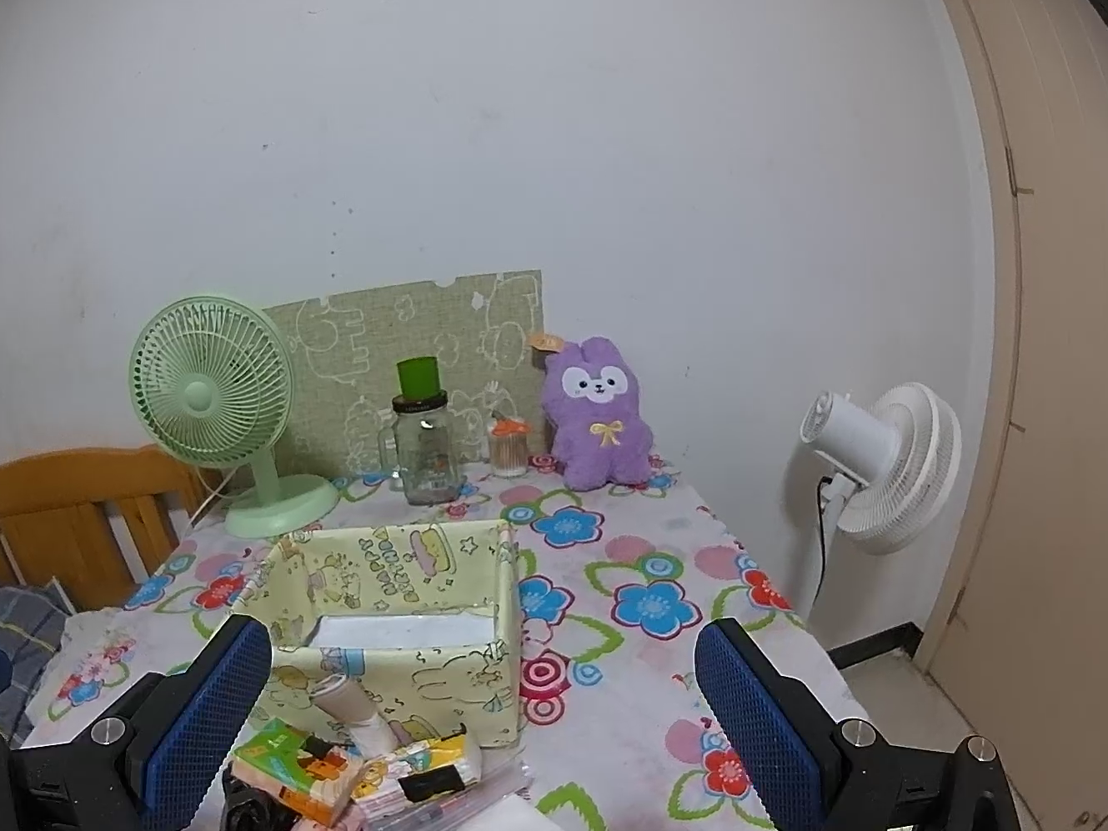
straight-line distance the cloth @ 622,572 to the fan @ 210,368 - 488 millimetres
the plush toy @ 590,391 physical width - 117 millimetres
